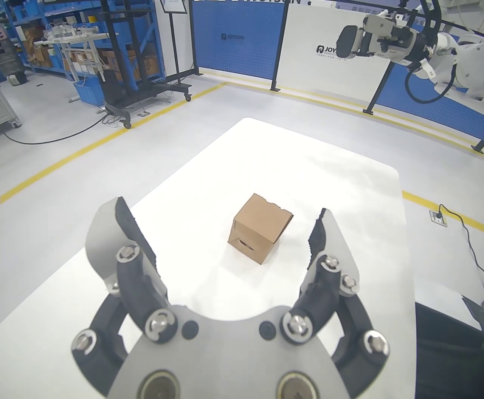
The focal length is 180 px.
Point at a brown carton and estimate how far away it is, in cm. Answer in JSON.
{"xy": [261, 222], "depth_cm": 30.4}
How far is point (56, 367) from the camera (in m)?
0.215
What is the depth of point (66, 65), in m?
2.675
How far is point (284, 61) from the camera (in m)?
2.588
